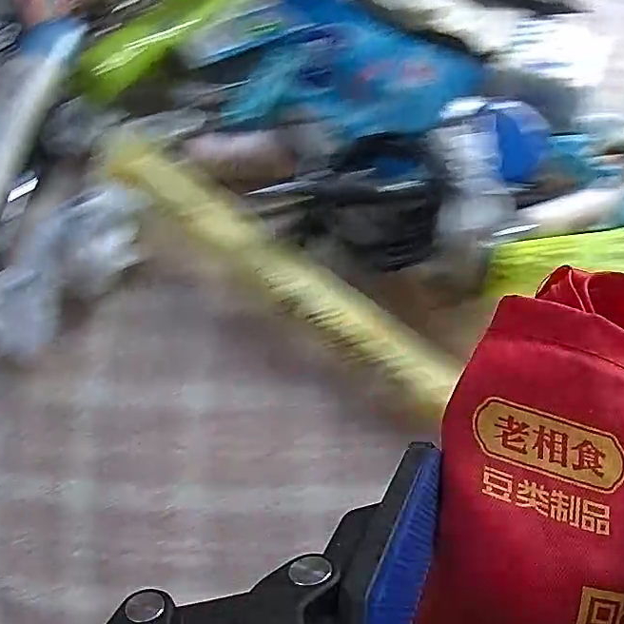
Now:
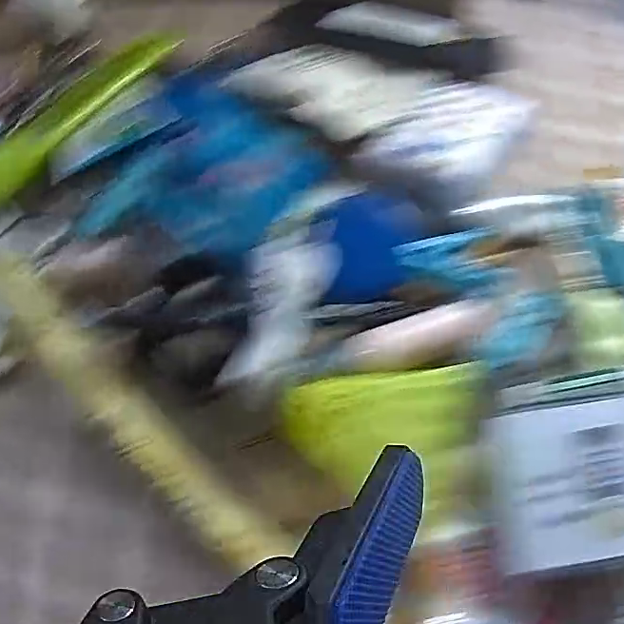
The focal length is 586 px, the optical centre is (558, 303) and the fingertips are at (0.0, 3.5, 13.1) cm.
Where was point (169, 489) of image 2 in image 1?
[374, 352]
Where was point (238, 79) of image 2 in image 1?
out of view
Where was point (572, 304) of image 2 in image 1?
out of view
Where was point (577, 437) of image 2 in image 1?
out of view
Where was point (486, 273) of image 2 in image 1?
[608, 167]
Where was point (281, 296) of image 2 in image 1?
[467, 172]
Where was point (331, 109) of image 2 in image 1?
[459, 27]
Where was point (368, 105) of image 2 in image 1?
[486, 27]
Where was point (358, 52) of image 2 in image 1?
out of view
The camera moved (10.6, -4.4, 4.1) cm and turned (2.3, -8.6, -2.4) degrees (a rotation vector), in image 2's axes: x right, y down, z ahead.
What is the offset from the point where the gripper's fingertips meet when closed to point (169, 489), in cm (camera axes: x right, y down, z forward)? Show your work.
Same point in image 1: (374, 352)
Lens distortion: too large to triangulate
Depth ≈ 17.4 cm
Right of the camera ≈ -14.4 cm
Down from the camera ≈ 6.9 cm
Offset = (right, down, depth) − fingertips = (-14.4, 6.9, 17.4) − (0.0, 3.5, 13.1) = (-14.4, 3.4, 4.3) cm
Would the fingertips close on that exact spot? no
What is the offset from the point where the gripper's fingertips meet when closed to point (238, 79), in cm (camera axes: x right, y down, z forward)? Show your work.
Same point in image 1: out of view, so can't triangulate
Depth ≈ 24.8 cm
Right of the camera ≈ -16.2 cm
Down from the camera ≈ -11.3 cm
Offset = (right, down, depth) − fingertips = (-16.2, -11.3, 24.8) − (0.0, 3.5, 13.1) = (-16.2, -14.8, 11.7) cm
Would the fingertips close on that exact spot? no
